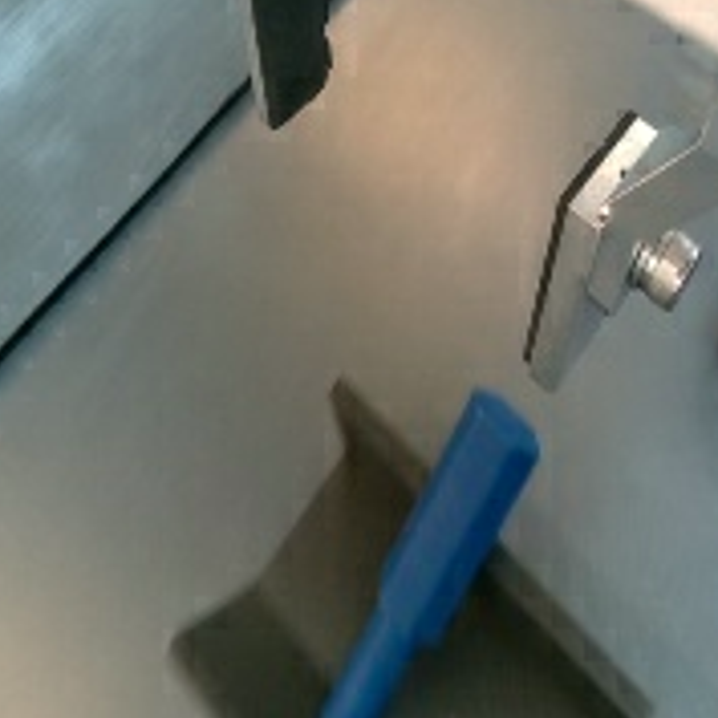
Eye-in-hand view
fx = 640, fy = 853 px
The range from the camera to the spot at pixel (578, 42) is 32.0 cm.
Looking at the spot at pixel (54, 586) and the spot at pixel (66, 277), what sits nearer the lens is the spot at pixel (54, 586).
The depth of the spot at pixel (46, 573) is 25.7 cm.
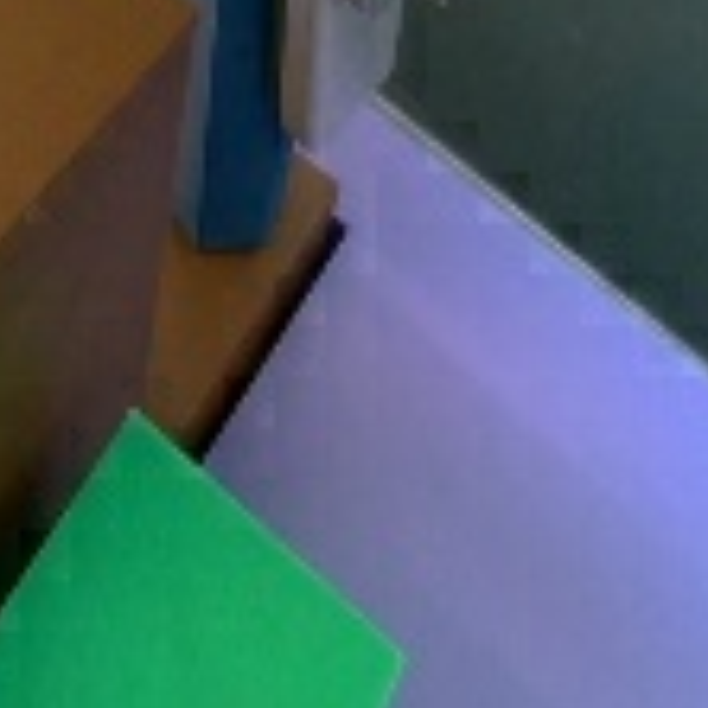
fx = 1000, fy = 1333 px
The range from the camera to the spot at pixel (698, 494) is 17.6 cm.
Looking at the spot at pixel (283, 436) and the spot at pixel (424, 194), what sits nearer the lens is the spot at pixel (283, 436).
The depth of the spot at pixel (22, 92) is 7.3 cm.
